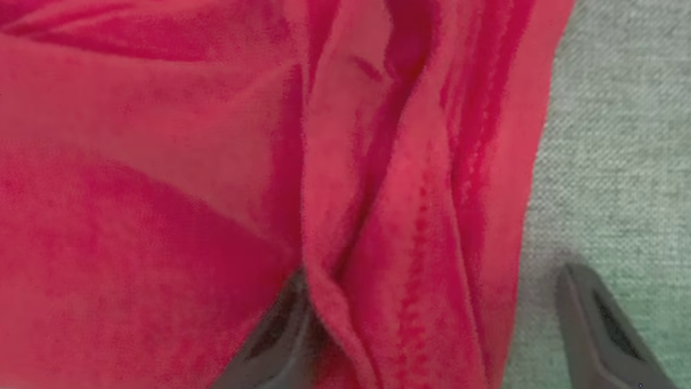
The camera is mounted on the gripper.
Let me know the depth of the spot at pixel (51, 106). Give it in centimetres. 10.0 centimetres
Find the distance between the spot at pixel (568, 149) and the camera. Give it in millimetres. 96 millimetres
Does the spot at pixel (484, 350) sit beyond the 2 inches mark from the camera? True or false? true
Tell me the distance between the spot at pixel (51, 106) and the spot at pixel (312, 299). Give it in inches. 2.1 inches
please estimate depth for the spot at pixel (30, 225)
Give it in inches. 4.1 inches
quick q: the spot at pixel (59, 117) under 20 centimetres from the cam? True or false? true
